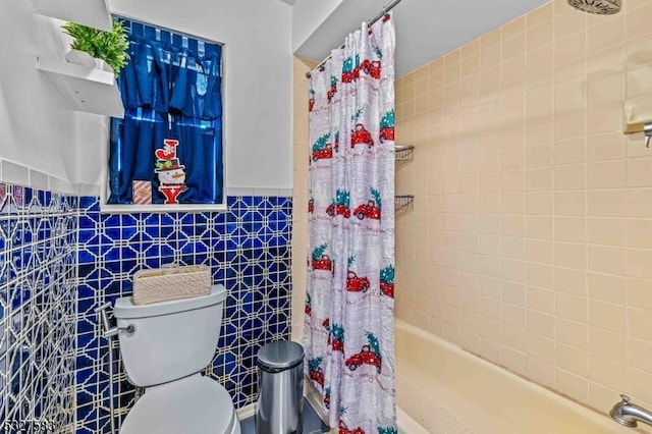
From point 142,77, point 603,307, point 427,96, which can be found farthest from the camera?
point 427,96

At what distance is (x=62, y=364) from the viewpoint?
1.18 metres

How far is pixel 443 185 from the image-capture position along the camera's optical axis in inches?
76.7

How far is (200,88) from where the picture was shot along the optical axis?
1687 millimetres

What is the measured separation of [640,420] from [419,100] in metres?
1.83

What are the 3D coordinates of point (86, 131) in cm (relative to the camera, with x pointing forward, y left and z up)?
(140, 105, 37)

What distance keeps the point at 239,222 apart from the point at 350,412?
3.49 ft

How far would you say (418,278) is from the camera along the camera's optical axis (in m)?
2.12

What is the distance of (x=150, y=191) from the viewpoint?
5.10 feet

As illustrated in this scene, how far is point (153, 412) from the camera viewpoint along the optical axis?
3.91 feet

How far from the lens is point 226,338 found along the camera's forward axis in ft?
5.69

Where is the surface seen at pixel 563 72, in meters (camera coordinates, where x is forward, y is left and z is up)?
(1.39, -1.03, 0.62)

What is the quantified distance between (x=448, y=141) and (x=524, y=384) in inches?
51.9

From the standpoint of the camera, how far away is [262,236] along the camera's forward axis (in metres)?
1.83

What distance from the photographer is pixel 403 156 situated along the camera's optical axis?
2232 millimetres

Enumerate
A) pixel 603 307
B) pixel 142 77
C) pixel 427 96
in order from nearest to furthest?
pixel 603 307
pixel 142 77
pixel 427 96

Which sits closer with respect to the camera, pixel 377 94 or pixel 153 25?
pixel 377 94

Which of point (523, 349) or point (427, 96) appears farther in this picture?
point (427, 96)

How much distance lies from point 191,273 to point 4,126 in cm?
91

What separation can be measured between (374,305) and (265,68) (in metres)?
1.43

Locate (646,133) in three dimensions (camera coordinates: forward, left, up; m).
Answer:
(1.06, -1.06, 0.27)

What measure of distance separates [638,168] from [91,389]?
7.89 ft
